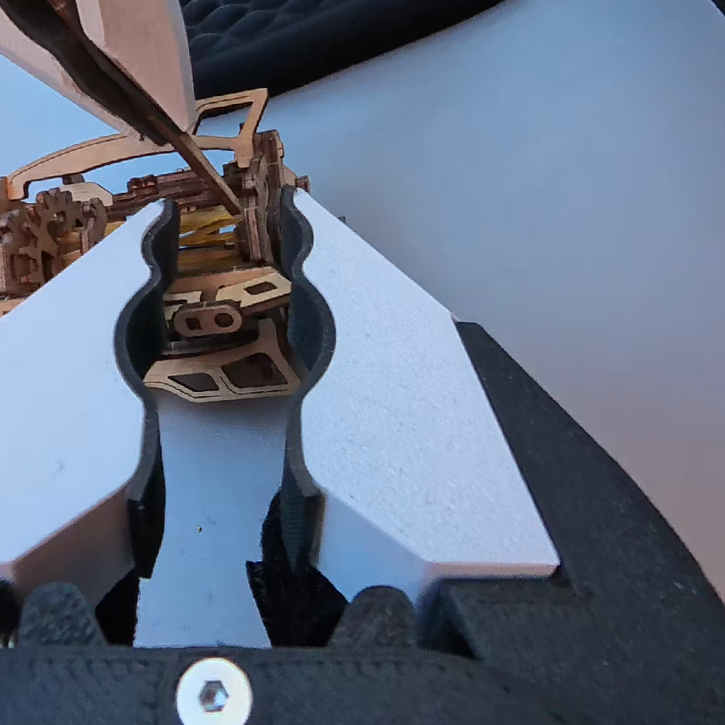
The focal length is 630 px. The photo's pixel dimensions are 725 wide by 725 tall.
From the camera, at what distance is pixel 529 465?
0.082 metres

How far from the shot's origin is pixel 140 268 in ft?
0.332

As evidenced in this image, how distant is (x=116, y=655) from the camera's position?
0.179 feet

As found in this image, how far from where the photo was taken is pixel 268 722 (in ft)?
0.177

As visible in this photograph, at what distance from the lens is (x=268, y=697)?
0.181 feet

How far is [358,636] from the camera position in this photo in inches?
2.48

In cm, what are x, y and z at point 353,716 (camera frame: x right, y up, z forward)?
(-0.2, -2.7, 5.5)

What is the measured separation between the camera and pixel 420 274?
0.197 meters

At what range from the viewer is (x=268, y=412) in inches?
7.64

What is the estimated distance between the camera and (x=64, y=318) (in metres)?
0.089

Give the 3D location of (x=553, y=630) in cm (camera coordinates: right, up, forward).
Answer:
(1.6, -2.3, 6.8)
